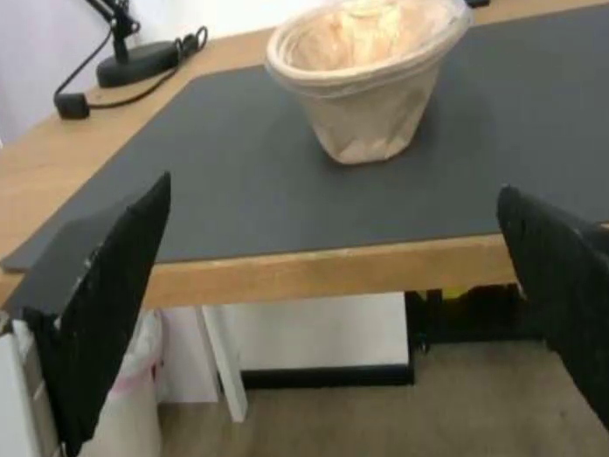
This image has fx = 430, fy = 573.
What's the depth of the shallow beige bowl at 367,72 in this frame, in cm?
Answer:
Roughly 24 cm.
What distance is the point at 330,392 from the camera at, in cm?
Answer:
Roughly 118 cm.
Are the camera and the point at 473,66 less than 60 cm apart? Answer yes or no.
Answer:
Yes.
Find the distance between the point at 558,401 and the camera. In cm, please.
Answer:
Roughly 104 cm.
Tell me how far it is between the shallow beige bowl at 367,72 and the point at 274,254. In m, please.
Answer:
Roughly 0.10 m.
